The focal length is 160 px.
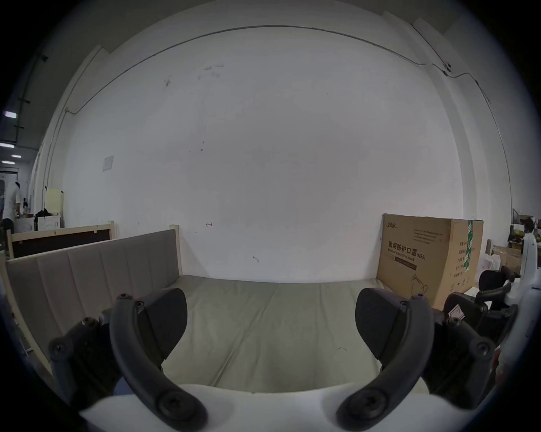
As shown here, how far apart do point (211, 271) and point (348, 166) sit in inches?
48.17

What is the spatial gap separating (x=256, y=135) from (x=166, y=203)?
0.840 meters

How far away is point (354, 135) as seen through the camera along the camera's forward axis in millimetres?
975

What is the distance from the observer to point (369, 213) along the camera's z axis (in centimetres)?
100.1

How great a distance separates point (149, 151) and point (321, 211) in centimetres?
149.1

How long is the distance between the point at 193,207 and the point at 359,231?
1.186m

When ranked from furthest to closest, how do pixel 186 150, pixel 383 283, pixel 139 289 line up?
1. pixel 186 150
2. pixel 383 283
3. pixel 139 289

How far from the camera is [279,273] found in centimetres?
104.8

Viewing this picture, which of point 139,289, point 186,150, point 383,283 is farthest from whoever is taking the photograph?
point 186,150

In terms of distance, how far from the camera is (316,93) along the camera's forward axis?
971 mm

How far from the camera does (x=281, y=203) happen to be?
1.027 m

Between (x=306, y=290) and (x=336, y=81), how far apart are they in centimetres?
162.8

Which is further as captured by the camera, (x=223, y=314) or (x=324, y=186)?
(x=324, y=186)

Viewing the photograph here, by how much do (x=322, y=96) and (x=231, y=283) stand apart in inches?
60.18

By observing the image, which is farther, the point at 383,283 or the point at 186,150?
the point at 186,150

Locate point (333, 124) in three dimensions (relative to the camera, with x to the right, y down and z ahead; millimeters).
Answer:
(450, -667, 980)

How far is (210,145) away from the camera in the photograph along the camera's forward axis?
3.383ft

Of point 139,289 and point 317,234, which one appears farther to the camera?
point 317,234

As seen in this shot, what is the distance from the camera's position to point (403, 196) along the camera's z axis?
97.4 centimetres

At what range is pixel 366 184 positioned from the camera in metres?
0.991

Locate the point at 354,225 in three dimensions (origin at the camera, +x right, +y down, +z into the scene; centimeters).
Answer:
(57.6, 5.8, 101.2)

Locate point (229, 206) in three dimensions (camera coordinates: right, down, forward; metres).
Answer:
(-0.276, -0.072, 1.046)

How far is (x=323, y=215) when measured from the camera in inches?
40.10
